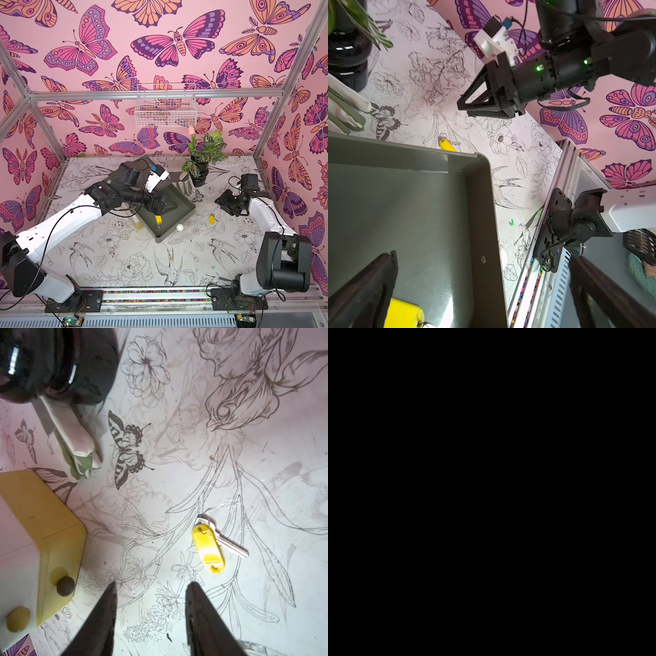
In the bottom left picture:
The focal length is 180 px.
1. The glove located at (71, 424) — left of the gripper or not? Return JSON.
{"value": true}
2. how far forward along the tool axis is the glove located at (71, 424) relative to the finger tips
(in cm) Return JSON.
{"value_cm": 15.3}
